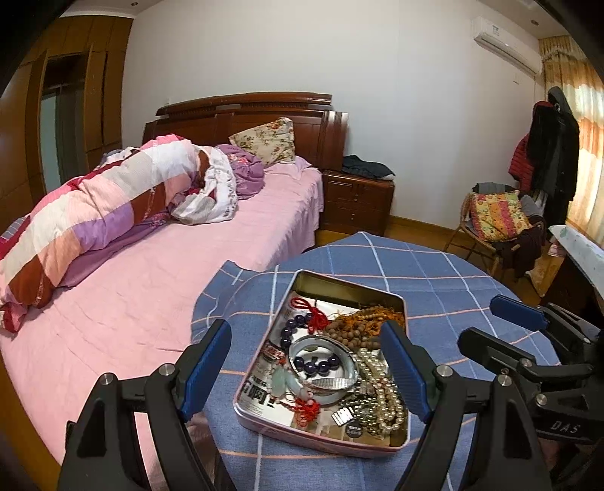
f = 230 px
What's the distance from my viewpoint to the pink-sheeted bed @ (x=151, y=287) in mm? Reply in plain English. Along the camera's viewing axis, the pink-sheeted bed @ (x=151, y=287) is 509 mm out.
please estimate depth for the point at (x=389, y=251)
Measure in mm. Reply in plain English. The camera is separated from the point at (x=389, y=251) by 450 mm.
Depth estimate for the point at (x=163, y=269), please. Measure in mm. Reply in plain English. The photo places the point at (x=163, y=269) at a depth of 571 mm.
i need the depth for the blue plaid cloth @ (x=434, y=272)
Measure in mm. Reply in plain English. Seen from the camera, the blue plaid cloth @ (x=434, y=272) lies at a depth of 410 mm.
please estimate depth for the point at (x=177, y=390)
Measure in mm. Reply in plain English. Relative to the camera, the point at (x=177, y=390) sits at a depth of 62 mm.
